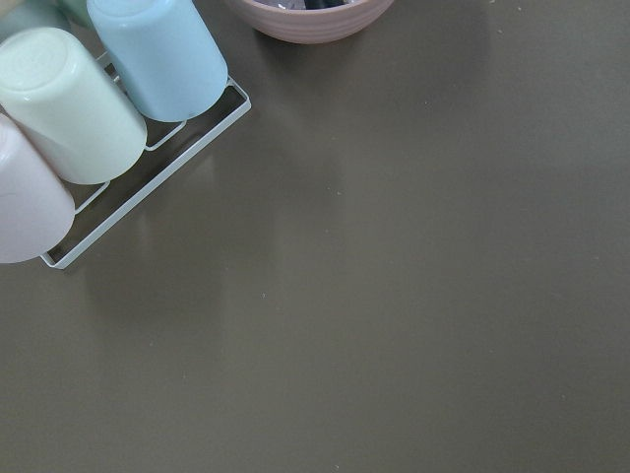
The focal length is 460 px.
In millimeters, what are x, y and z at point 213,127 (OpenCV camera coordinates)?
(-94, -102, 420)

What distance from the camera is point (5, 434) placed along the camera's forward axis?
0.375 metres

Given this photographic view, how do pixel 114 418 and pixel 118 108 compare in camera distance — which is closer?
pixel 118 108

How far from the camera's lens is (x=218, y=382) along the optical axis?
379 millimetres

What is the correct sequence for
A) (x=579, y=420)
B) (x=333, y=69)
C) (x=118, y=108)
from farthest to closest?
(x=333, y=69) > (x=579, y=420) > (x=118, y=108)

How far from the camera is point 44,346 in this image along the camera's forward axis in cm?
38.8

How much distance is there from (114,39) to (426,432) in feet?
1.177

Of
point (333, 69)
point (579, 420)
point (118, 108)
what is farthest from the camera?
point (333, 69)

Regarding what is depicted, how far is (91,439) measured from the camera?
1.223 ft

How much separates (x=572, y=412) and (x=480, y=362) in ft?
0.266

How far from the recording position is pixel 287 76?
43.3cm

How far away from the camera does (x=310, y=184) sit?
41.1 cm

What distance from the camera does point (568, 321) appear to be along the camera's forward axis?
38.2 centimetres

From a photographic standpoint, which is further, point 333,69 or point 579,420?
point 333,69

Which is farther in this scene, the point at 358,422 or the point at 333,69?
the point at 333,69

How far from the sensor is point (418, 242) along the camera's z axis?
0.398 metres

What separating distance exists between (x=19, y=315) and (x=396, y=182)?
348mm

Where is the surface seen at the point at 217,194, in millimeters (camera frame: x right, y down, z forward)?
(-88, -40, 412)

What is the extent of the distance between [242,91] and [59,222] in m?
0.193

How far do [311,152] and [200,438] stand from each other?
261 mm

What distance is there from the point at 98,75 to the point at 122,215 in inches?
6.01

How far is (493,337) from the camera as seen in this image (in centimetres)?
38.1

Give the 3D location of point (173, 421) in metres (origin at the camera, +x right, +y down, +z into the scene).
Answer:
(-0.116, 0.149, 0.374)
